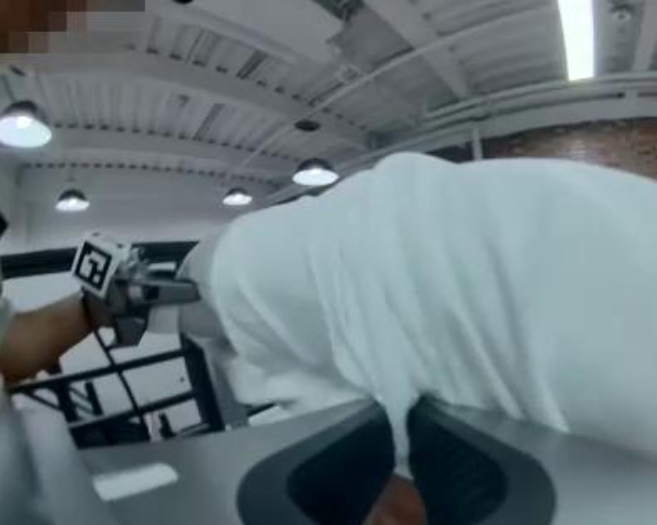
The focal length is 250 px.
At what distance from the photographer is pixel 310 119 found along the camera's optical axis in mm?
3299

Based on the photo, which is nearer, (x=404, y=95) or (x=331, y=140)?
(x=404, y=95)

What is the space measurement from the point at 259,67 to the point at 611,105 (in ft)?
12.887

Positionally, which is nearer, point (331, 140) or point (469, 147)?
point (469, 147)

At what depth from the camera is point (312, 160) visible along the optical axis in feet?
9.971

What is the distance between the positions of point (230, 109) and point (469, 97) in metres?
3.141

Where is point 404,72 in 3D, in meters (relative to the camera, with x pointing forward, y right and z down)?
(2.402, 0.714, -2.168)

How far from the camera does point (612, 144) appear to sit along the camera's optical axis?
143.9 cm

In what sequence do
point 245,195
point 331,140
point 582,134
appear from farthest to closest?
point 245,195
point 331,140
point 582,134

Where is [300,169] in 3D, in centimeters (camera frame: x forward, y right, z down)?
(305.5, -35.9, -112.1)

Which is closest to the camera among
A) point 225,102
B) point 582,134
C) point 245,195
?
point 582,134

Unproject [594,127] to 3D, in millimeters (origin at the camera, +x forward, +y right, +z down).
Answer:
(1573, 2727, -1611)

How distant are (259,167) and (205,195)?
1692mm

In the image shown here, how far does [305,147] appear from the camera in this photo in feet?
15.189

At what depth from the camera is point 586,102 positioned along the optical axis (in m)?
1.590

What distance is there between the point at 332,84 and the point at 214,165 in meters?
3.587

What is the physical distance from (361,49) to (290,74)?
89.3 cm

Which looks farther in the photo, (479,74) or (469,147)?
(469,147)

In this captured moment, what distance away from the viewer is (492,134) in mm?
2500

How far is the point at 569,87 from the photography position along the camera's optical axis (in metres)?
1.546

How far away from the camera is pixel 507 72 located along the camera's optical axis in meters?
1.984

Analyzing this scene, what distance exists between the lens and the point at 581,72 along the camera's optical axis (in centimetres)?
107.0

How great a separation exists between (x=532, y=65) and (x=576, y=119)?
78.2 cm
